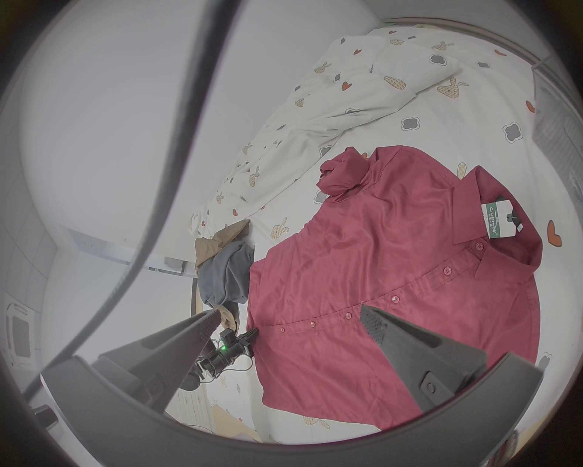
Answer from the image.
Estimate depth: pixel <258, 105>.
70.7cm.

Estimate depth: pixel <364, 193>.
29.9cm.

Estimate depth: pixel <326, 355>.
26.9cm.

